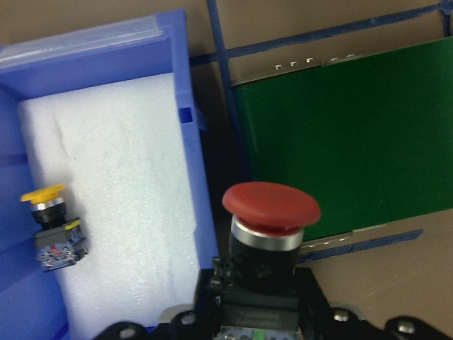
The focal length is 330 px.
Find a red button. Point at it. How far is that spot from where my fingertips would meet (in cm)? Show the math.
Where the fingertips would meet: at (253, 289), depth: about 16.0 cm
Red button: at (271, 208), depth: about 13.3 cm
Forward = object depth - fingertip depth = 13.3 - 16.0 = -2.7 cm
Right of the fingertips: about 0.5 cm
Down from the fingertips: about -4.2 cm
Distance = sqrt(forward^2 + right^2 + down^2) = sqrt((-2.7)^2 + 0.5^2 + (-4.2)^2) = 5.0 cm
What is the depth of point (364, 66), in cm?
28.5
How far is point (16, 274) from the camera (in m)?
0.30
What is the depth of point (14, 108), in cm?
32.7
